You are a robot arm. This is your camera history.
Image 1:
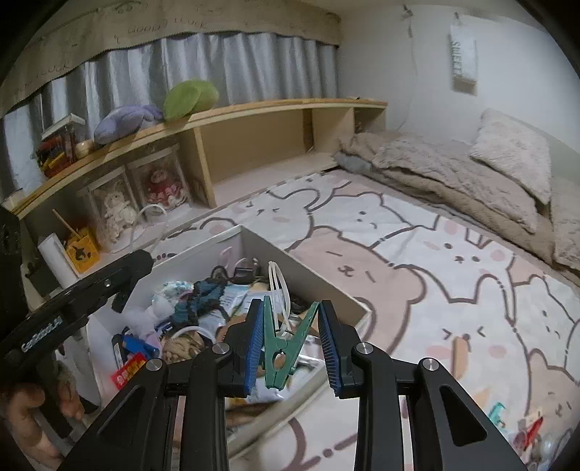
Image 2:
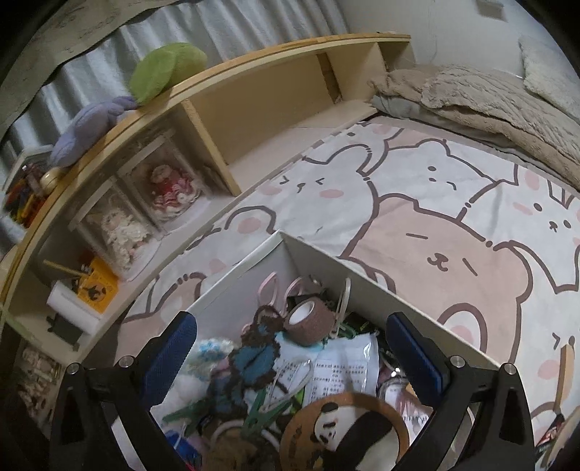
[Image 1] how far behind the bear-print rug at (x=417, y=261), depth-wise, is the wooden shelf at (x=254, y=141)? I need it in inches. 16.7
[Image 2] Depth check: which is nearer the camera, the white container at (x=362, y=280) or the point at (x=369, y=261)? white container at (x=362, y=280)
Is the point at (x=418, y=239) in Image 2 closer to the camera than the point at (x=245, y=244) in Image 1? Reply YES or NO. YES
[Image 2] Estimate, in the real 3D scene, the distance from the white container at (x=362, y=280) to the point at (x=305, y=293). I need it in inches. 3.5
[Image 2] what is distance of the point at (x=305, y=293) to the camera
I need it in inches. 9.7
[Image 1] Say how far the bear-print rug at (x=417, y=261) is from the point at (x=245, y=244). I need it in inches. 14.7
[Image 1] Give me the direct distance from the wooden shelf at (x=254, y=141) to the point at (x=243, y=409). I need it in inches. 37.1
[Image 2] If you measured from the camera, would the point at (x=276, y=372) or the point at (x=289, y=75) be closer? point at (x=276, y=372)
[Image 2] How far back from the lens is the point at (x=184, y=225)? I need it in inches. 19.3
